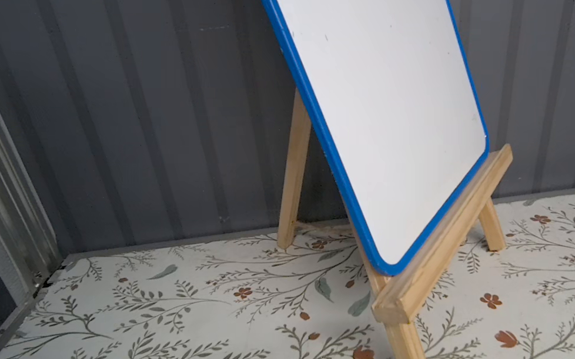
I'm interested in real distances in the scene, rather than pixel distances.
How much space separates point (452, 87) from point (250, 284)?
0.244 meters

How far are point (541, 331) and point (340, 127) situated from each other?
0.215m

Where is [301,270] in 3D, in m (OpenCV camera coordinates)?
(0.016, 0.084, 0.382)

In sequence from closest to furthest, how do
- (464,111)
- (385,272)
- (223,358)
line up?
(385,272) → (223,358) → (464,111)

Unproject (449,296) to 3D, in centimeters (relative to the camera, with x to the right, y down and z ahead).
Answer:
(13.8, 9.3, 31.3)

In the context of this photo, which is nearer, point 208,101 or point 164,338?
point 164,338

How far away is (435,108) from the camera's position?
0.294m

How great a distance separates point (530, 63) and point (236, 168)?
1.151 feet

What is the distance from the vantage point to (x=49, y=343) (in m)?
0.352

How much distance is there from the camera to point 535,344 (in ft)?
0.840

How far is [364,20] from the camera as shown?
253mm

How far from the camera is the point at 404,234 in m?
0.229

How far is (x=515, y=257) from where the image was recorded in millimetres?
342

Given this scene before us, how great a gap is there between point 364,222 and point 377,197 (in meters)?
0.019

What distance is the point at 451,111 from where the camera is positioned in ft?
1.010

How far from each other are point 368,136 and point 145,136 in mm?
292

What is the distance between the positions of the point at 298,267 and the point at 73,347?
19.5 centimetres

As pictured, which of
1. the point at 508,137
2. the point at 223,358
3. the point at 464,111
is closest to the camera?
the point at 223,358

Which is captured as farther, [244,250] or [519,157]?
[519,157]

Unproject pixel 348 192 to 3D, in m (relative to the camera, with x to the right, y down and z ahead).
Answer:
(0.034, 0.007, 0.210)

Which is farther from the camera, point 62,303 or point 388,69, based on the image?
point 62,303

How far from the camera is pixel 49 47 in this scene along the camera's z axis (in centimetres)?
42.1

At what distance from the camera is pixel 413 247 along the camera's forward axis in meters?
0.229
